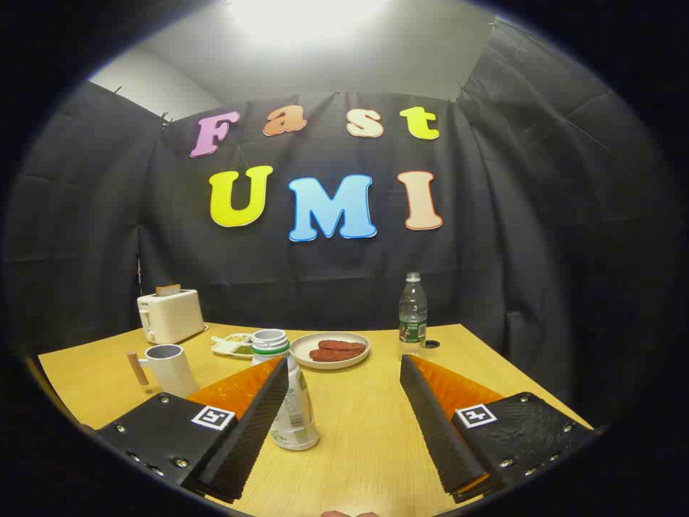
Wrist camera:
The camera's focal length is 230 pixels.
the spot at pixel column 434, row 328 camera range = 0.68 m
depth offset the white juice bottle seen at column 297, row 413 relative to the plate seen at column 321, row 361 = -0.29 m
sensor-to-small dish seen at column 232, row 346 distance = 0.55 m
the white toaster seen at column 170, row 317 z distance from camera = 0.54 m
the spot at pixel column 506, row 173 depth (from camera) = 0.79 m
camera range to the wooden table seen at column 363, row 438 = 0.22 m
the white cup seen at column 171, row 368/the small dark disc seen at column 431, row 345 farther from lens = the small dark disc
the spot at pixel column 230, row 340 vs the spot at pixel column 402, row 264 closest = the spot at pixel column 230, row 340
